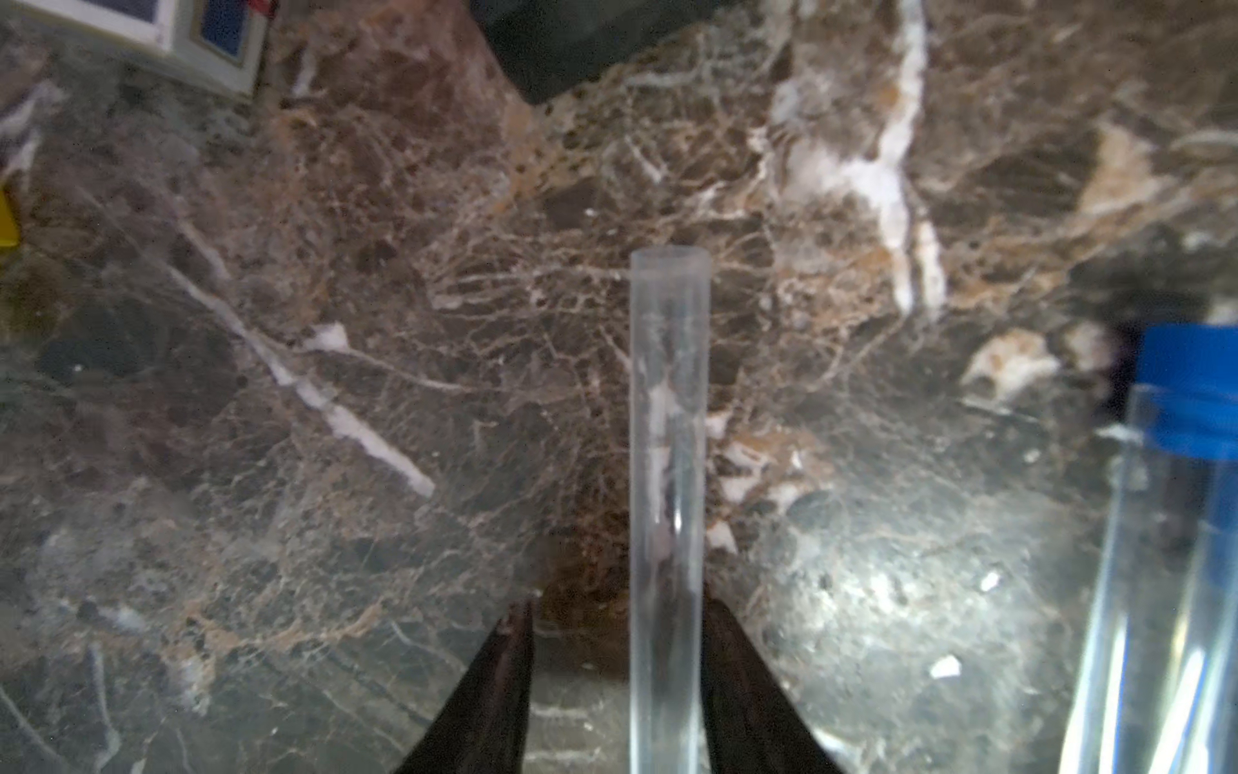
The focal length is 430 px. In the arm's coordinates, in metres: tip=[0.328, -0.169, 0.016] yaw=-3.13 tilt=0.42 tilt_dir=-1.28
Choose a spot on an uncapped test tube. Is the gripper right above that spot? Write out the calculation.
Uncapped test tube: pixel (668, 469)
Where the gripper would land: (610, 611)
Offset right in the picture ≈ 0.013 m
Offset up in the picture ≈ 0.032 m
Picture right, in the arm's axes = (cos(yaw), sin(yaw)) = (cos(-3.13), sin(-3.13)) = (-1.000, -0.012)
Picture up, in the arm's axes = (-sin(yaw), cos(yaw)) = (0.012, -1.000)
Move = offset right × picture right + offset up × picture up = 0.013 × (-1.000, -0.012) + 0.032 × (0.012, -1.000) = (-0.013, -0.032) m
Target = tip + move = (0.328, -0.169) + (-0.013, -0.032) = (0.315, -0.201) m
Distance to move = √((-0.013)² + (-0.032)²) = 0.035 m
Lined up (within 0.02 m)? 0.035 ≥ 0.02, so no
